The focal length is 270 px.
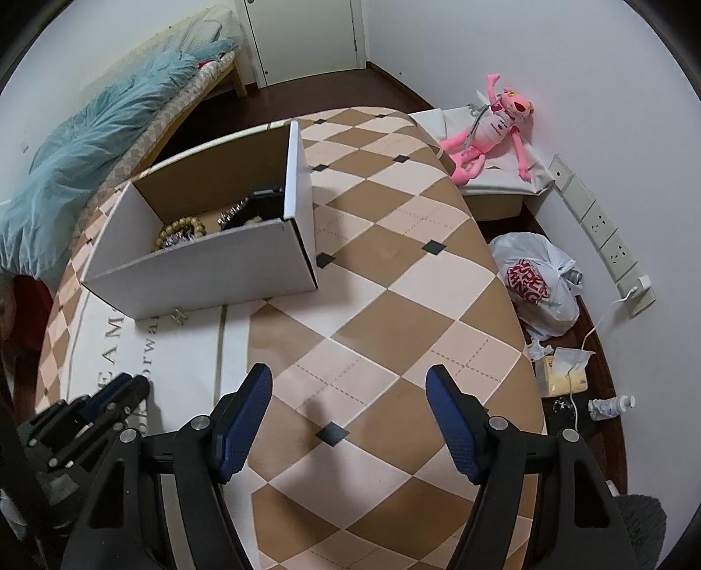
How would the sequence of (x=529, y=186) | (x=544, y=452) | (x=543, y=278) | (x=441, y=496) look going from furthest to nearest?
(x=529, y=186)
(x=543, y=278)
(x=441, y=496)
(x=544, y=452)

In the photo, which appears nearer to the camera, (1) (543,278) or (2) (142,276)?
(2) (142,276)

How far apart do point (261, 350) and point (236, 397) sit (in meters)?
0.091

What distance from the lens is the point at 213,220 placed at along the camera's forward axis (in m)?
0.233

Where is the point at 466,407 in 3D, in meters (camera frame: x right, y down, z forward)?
(0.037, 0.034, 0.074)

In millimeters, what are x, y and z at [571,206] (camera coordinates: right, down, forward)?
(575, -235, 488)

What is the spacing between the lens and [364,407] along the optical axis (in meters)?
0.147

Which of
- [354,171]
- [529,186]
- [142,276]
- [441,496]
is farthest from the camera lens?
[529,186]

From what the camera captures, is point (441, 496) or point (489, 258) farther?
point (489, 258)

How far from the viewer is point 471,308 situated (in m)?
0.168

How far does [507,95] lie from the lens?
0.475m

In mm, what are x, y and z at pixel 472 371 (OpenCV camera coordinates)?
(76, 45, 149)

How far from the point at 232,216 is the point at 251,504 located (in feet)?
0.697

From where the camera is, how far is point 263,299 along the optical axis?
187mm

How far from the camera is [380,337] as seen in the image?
166mm

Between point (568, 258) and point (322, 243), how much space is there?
600mm

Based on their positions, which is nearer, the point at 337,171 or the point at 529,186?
the point at 337,171

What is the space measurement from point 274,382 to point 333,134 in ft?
0.938

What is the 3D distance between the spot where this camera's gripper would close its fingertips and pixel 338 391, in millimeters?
31

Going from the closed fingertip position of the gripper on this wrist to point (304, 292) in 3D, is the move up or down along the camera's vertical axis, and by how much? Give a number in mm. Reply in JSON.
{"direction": "up", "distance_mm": 40}

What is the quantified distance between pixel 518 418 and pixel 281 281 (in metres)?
0.175

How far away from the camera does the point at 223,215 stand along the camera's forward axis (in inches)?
9.16

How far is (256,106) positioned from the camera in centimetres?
146.6

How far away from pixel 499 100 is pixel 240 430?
33.77 inches

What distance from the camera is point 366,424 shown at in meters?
0.142

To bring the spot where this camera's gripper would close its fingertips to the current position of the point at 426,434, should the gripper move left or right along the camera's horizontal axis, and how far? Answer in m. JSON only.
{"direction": "right", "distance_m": 0.043}

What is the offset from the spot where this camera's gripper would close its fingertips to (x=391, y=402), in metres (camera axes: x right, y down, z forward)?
(0.024, 0.024, 0.017)
